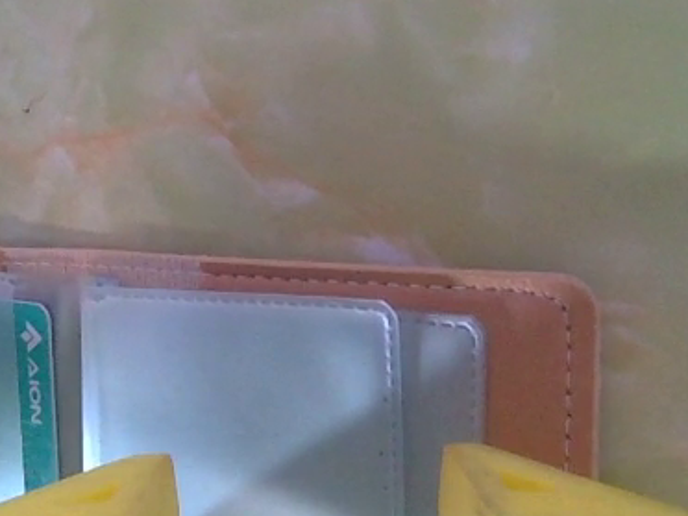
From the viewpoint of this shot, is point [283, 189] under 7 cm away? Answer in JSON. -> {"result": false}
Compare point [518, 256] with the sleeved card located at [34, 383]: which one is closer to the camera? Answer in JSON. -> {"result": "point [518, 256]"}
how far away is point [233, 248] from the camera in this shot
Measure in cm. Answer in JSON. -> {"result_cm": 11.8}
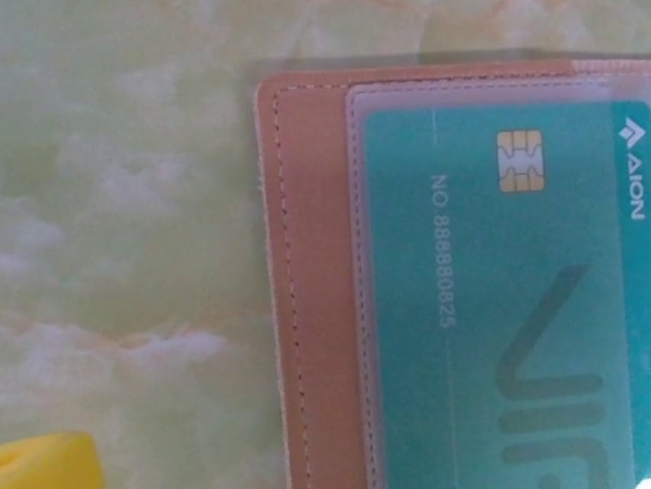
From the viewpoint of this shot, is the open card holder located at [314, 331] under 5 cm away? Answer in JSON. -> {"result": false}
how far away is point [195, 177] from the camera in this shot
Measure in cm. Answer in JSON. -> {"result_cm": 11.4}
